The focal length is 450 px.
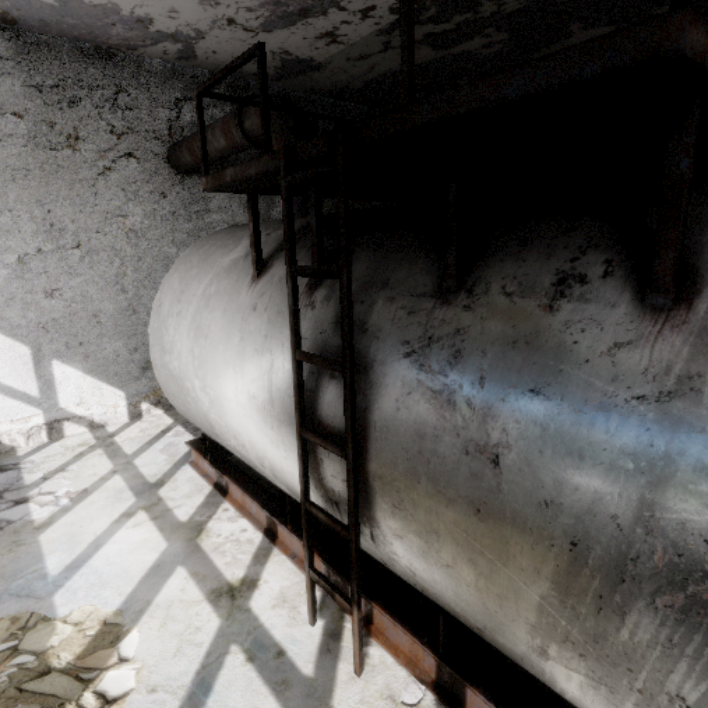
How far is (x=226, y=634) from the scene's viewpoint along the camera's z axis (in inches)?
157

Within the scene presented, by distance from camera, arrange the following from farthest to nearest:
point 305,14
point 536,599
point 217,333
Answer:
point 305,14, point 217,333, point 536,599

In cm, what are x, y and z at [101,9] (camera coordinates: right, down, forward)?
(-379, -516, 663)

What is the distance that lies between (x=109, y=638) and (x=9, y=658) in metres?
0.75

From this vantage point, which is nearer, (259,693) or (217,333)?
(259,693)

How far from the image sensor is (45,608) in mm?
4361

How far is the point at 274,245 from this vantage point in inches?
188

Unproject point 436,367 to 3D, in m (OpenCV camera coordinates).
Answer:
(0.47, 0.08, 2.56)

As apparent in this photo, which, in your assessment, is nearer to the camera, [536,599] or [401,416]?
[536,599]

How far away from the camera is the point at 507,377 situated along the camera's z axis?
223 centimetres

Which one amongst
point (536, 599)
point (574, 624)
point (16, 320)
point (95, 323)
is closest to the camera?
point (574, 624)

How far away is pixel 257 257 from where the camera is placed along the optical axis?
4480 millimetres

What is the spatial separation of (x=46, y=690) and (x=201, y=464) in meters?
3.66

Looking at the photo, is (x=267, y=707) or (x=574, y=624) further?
(x=267, y=707)

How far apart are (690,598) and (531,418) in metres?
0.85

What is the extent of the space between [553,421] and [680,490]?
1.70 ft

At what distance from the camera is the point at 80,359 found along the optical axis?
8.40 metres

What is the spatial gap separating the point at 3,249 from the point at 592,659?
9.31 meters

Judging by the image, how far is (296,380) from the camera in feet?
10.8

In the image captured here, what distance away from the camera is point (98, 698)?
3441 mm

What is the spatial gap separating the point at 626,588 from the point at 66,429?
9.32m

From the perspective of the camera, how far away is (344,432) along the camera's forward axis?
3.13 metres

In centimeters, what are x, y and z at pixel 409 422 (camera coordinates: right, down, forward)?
(33, 40, 265)
